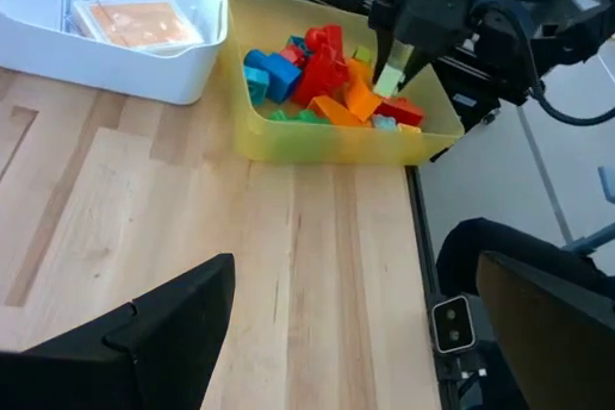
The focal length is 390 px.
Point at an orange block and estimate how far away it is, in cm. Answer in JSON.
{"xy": [361, 100], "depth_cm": 42.5}
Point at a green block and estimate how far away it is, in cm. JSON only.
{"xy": [361, 55], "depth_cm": 49.6}
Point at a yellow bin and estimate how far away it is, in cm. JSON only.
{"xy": [271, 17], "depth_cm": 44.6}
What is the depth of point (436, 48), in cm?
31.5
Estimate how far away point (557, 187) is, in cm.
232.8
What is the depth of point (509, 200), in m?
2.06
